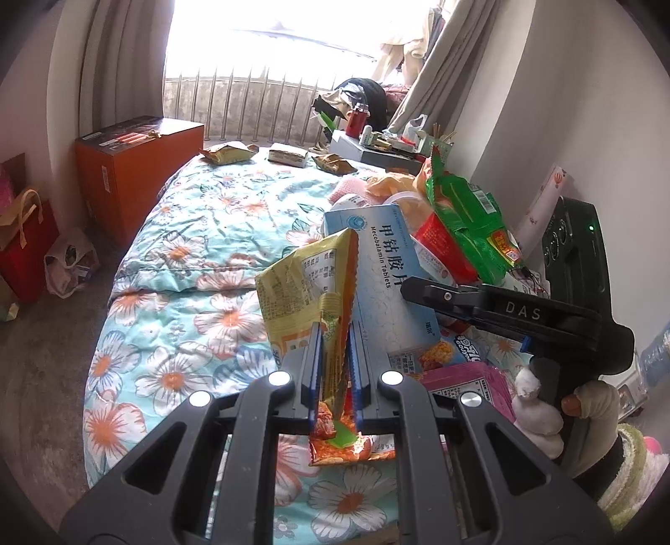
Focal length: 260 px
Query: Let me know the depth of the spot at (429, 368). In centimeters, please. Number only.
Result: 20.7
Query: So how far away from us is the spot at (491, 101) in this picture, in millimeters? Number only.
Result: 1023
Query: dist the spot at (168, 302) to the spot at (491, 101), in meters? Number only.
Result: 1.625
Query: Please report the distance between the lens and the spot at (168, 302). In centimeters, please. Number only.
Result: 19.8
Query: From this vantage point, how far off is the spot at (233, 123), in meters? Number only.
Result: 1.887
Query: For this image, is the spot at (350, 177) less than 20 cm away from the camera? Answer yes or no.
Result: no
